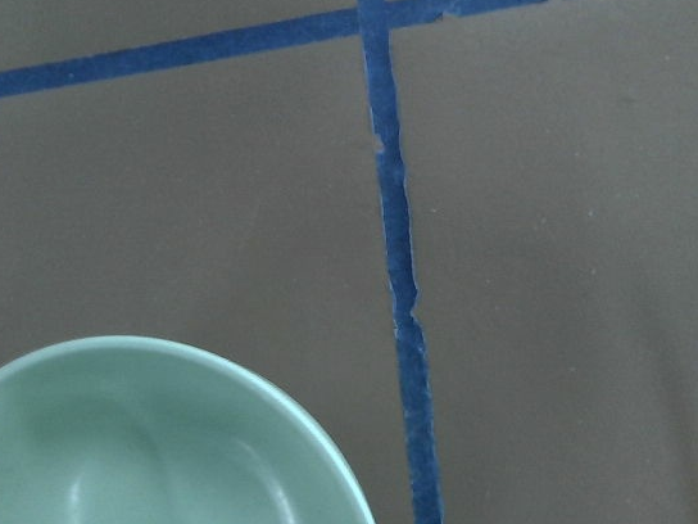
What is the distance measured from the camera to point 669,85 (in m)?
0.197

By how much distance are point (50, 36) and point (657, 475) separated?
266 millimetres

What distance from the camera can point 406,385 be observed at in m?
0.202

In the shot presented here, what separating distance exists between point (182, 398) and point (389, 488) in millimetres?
76

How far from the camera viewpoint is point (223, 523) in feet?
0.620

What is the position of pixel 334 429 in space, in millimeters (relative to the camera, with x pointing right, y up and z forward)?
(-5, -58, 204)

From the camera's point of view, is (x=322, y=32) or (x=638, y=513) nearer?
(x=638, y=513)

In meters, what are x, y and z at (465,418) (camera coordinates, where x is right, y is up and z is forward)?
(0.039, -0.052, 0.199)

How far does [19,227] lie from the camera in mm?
223

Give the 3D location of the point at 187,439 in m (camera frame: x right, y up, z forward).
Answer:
(-0.052, -0.057, 0.189)

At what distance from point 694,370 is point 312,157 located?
14.4cm

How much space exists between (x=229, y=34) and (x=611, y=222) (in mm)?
149

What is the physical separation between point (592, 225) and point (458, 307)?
51 millimetres

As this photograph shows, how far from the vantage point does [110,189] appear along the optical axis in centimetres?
21.9

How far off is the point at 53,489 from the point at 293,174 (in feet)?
0.427

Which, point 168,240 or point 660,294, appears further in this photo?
point 168,240

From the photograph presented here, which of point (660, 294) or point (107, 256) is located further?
point (107, 256)

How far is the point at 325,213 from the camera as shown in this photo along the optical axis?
20.9 centimetres

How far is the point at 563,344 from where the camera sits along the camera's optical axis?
0.197 m

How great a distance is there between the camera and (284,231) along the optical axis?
0.690ft

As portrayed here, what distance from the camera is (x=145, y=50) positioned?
8.68 inches
